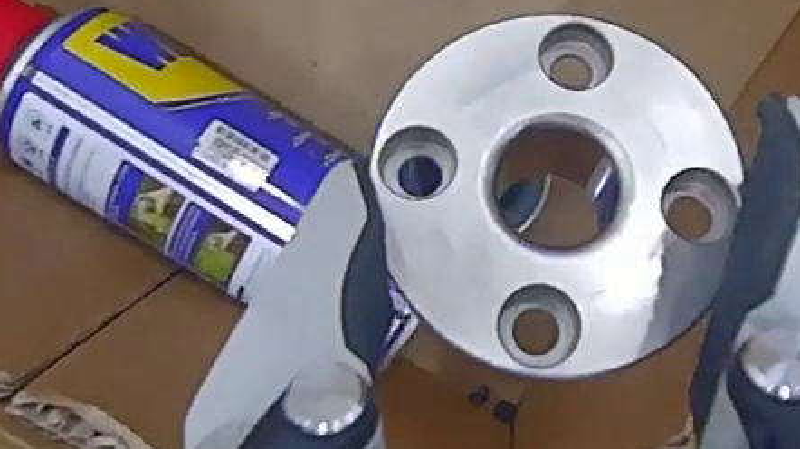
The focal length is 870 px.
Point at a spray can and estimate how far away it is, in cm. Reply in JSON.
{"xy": [151, 143], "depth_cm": 28.4}
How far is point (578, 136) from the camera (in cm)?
12.6
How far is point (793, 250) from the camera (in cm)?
9.6
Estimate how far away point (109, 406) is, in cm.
22.7
